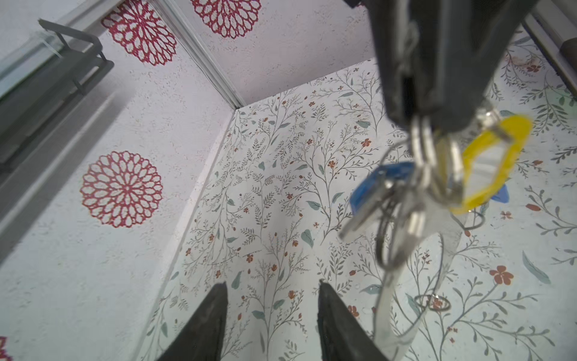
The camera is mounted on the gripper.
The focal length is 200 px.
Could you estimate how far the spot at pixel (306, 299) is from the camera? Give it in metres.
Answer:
0.313
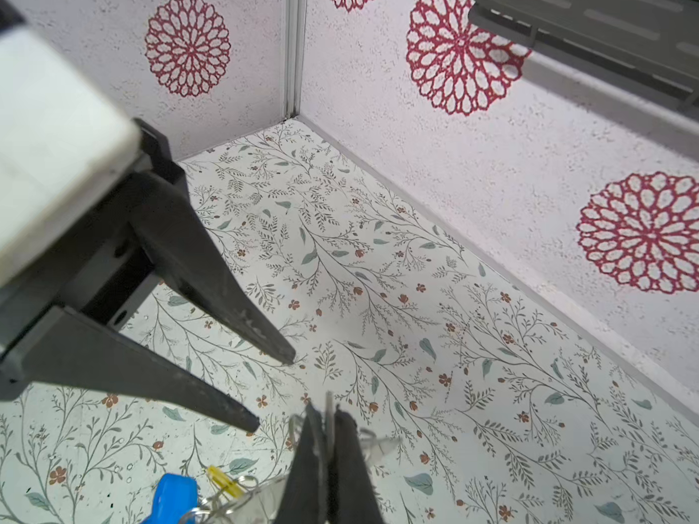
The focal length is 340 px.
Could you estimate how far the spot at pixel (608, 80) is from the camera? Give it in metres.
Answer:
0.358
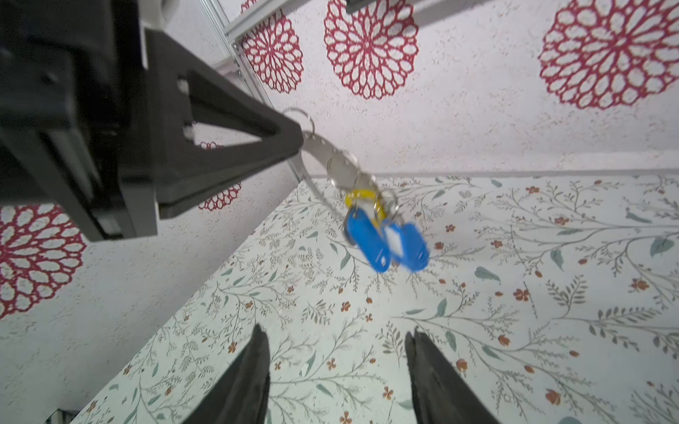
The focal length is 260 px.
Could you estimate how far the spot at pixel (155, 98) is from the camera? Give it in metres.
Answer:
0.092
